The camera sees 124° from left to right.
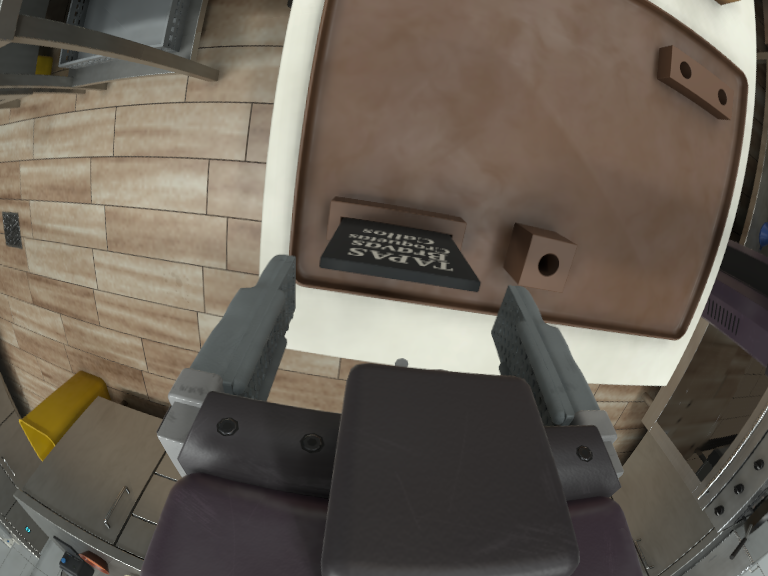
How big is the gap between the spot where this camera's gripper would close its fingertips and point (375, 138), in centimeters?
14.7

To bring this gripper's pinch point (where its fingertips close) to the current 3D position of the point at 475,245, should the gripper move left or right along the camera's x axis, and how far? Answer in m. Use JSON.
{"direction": "right", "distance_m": 0.067}

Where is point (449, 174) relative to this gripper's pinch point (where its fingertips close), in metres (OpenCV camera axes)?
(0.043, -0.091, 0.100)

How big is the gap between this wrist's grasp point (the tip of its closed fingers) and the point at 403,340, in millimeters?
167

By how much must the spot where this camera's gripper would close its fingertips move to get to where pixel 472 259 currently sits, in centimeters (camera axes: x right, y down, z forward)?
(6.6, -2.7, 12.7)

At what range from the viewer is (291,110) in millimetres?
243

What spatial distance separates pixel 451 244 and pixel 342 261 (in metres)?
0.09

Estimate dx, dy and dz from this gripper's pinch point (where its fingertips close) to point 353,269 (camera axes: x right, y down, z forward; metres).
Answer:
(-0.022, -0.013, 0.011)

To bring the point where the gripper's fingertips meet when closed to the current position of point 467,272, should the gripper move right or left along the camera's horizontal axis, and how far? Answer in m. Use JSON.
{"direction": "right", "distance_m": 0.036}

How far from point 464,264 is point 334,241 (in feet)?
0.24

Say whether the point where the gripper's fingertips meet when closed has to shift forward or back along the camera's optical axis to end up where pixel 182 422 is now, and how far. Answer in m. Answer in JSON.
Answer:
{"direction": "back", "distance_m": 0.086}

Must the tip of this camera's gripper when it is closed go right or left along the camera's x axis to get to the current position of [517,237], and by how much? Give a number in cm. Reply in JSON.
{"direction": "right", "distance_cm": 9.7}

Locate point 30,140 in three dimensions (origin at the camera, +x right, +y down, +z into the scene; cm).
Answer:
(-168.3, -70.2, 97.4)

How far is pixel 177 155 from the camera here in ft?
3.48

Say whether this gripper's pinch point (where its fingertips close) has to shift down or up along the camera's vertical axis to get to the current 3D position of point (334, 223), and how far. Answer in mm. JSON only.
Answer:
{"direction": "up", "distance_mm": 51}

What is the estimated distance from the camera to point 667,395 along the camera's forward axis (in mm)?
1230

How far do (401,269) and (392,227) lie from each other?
8.6cm

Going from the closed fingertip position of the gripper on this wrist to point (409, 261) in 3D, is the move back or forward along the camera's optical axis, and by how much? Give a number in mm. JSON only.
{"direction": "forward", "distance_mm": 24}

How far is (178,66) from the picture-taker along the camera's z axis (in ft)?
2.37

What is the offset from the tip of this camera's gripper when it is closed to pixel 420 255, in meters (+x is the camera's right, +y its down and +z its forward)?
(0.013, -0.022, 0.037)
